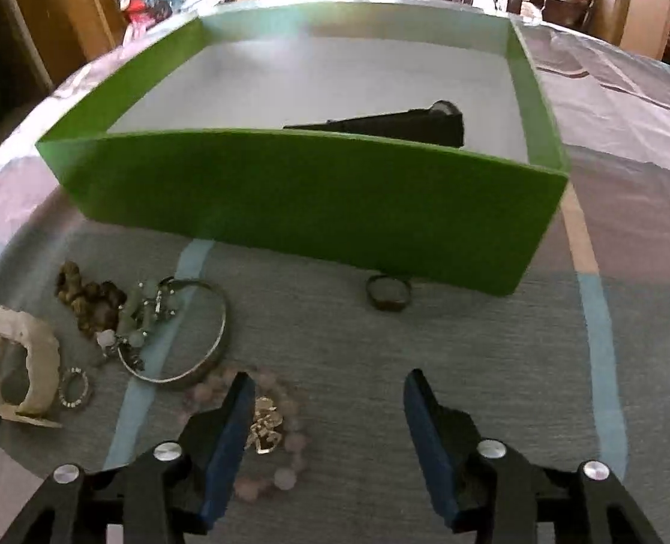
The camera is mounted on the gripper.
Where along the depth axis is point (390,117), counting from the camera?
Answer: 21.0 cm
Distance of point (455,271) from the lens?
Answer: 15.5 cm
What's the camera's distance to point (287,134)?
Answer: 12.0 cm
Please report the distance between the lens and point (90,39).
Answer: 220.8 cm
Along the viewing direction, how far away is point (460,347)?
Answer: 14.8 cm
Which sits further from the lens, point (537,401) or point (93,490)?
Answer: point (537,401)
How far apart, point to point, are point (90,39) and point (390,117)?
Answer: 352.7 cm
